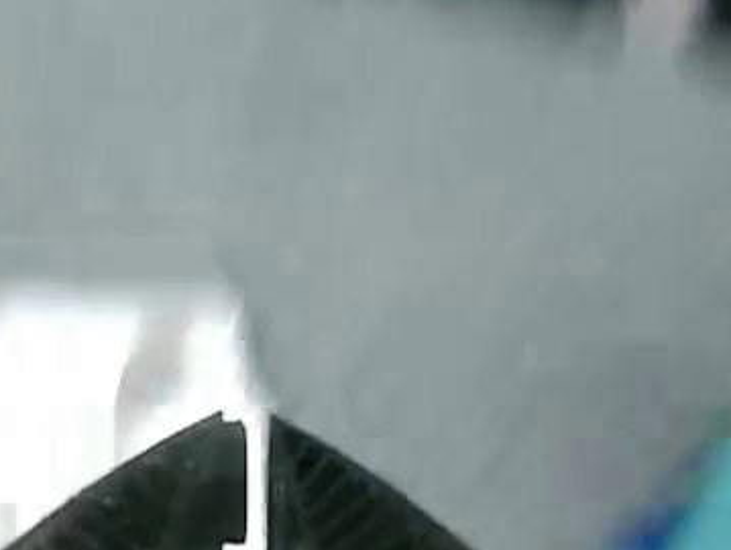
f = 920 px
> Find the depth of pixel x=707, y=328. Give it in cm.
Pixel x=707, y=328 sits about 32.3 centimetres away.
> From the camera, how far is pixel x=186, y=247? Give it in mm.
304 millimetres, roughly.
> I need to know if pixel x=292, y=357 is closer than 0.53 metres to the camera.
Yes
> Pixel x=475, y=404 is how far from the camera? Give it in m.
The camera is 0.303 metres from pixel x=475, y=404.
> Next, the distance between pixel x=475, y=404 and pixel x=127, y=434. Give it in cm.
Estimated: 11.2 centimetres.
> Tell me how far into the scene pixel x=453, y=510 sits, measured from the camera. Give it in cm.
Close to 29.2 centimetres.
